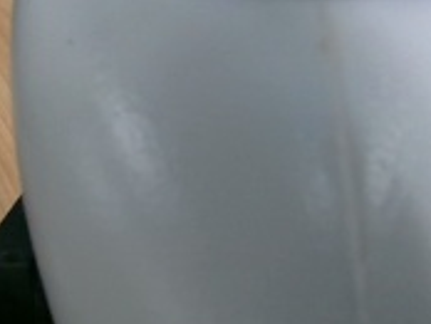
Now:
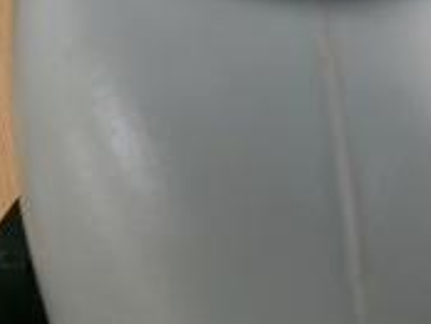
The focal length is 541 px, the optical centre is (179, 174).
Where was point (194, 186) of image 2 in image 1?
moved
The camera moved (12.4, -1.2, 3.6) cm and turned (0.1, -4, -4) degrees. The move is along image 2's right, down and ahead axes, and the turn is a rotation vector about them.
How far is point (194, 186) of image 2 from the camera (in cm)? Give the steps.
In image 1: it moved, so can't triangulate
Depth by eye ~ 5.8 cm
